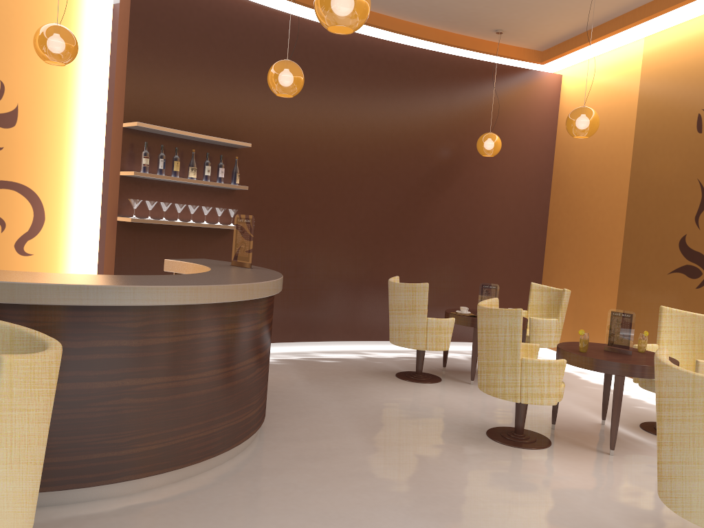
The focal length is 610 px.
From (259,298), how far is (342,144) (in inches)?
155

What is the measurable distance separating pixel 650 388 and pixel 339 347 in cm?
368

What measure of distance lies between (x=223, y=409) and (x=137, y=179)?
3070 millimetres

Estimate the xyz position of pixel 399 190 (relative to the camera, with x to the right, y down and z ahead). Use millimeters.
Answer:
(590, -927, 7644)

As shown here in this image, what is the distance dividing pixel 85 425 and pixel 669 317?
478 cm

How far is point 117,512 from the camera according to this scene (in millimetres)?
2963

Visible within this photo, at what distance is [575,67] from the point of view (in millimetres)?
8011

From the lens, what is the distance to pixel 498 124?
8.05 metres

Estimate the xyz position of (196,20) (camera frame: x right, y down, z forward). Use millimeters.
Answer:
(-1549, -2428, 6091)

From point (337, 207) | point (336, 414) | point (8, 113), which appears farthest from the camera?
point (337, 207)

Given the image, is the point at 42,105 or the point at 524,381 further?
the point at 42,105

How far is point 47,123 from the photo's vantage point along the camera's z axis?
5.82 metres

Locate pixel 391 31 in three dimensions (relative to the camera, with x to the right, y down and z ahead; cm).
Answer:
(47, -276, 726)

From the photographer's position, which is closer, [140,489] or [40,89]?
[140,489]

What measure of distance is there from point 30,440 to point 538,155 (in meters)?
7.55

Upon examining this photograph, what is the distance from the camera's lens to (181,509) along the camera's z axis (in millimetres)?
3052

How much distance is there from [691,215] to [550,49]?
3001mm

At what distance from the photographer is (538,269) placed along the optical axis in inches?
331

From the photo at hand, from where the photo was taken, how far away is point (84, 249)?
20.6ft

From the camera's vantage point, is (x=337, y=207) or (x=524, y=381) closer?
(x=524, y=381)

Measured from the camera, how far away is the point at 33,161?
5743mm

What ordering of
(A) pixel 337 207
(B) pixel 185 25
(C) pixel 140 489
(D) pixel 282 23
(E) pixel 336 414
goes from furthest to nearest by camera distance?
(A) pixel 337 207
(D) pixel 282 23
(B) pixel 185 25
(E) pixel 336 414
(C) pixel 140 489

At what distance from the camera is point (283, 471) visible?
3.62m
